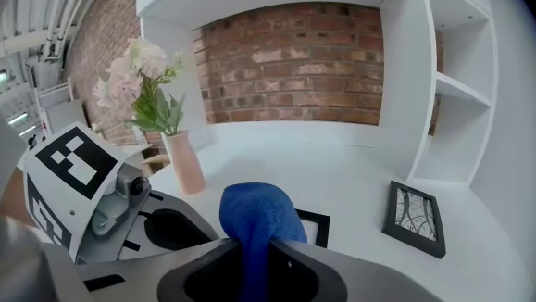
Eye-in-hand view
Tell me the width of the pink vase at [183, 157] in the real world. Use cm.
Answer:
5.2 centimeters
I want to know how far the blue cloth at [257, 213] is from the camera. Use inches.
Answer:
4.2 inches
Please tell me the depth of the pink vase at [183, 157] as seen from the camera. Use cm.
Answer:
25.8 centimeters
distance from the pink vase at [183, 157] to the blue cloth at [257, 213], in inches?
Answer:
8.6 inches
